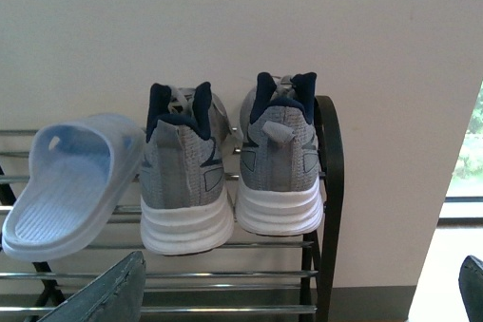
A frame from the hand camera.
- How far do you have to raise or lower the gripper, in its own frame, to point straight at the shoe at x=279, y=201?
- 9.9 centimetres down
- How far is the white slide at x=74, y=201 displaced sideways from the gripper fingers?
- 19.3 centimetres left
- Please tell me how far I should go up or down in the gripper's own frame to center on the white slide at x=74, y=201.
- 12.4 centimetres down
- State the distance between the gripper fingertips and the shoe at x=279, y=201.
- 20.6 centimetres
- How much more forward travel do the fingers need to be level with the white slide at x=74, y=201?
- 21.8 centimetres
